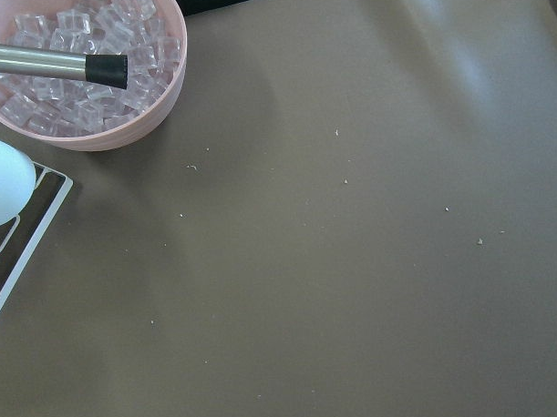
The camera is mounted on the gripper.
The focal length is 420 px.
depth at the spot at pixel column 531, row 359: 419 millimeters
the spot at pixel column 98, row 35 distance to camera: 430 millimeters
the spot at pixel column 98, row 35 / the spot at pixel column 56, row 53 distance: 64 millimeters
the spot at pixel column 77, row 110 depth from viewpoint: 409 millimeters
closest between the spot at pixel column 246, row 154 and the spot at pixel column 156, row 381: The spot at pixel column 156, row 381
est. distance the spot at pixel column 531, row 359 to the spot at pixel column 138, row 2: 532 millimeters
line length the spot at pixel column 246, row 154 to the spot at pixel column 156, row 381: 245 millimeters
